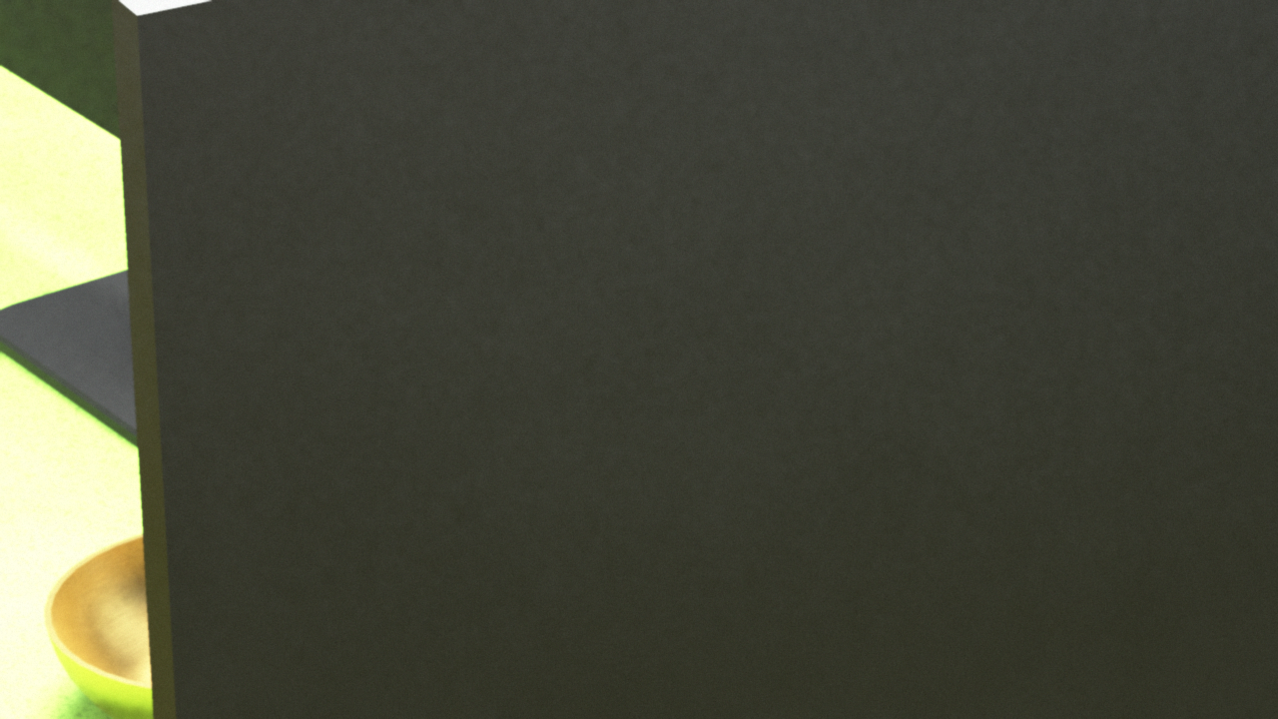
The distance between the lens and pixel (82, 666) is 2.0 m.
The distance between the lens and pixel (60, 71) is 2.5 m.
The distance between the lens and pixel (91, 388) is 2.4 m.
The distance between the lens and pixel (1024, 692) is 1.8 m.
